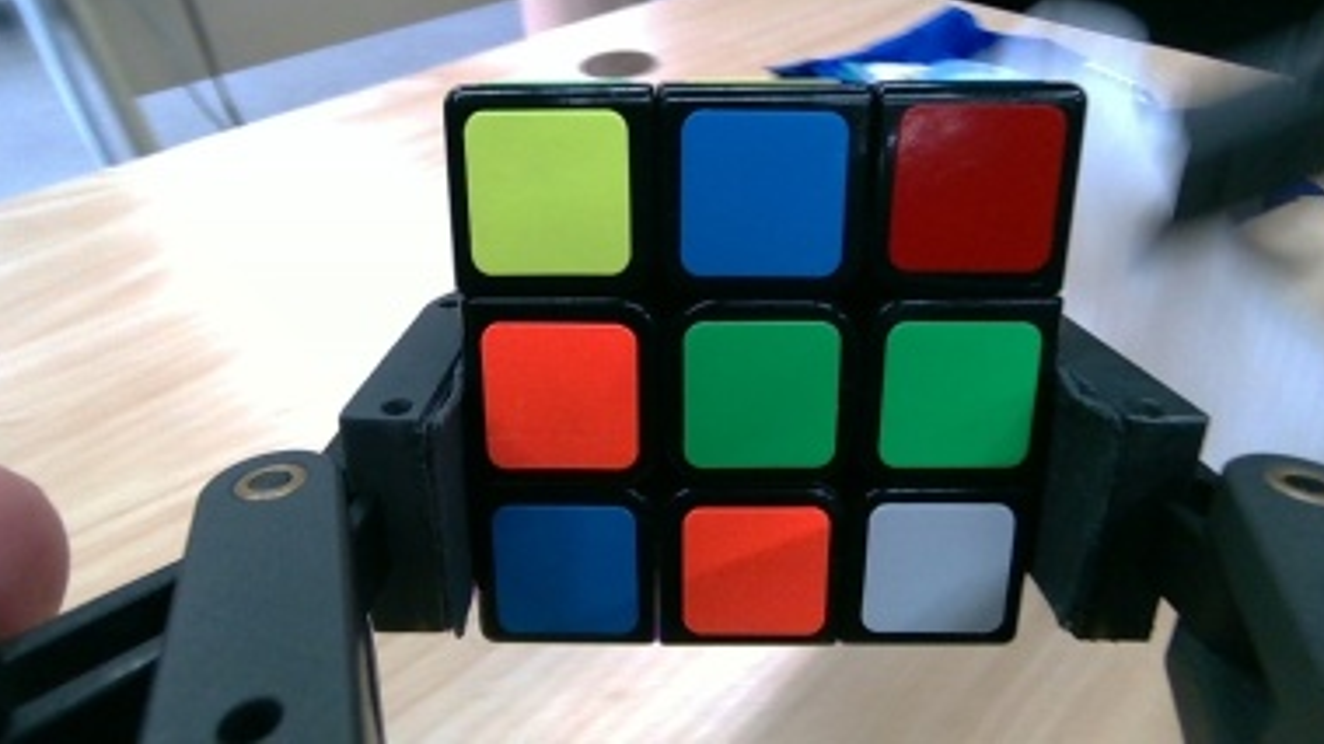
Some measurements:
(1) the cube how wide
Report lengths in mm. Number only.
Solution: 63
